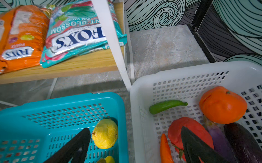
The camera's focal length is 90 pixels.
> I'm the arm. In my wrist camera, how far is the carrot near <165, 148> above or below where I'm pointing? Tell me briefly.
About 0.113 meters down.
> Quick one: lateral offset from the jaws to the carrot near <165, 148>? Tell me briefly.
About 0.063 meters to the right.
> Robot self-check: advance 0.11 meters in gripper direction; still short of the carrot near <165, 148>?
No
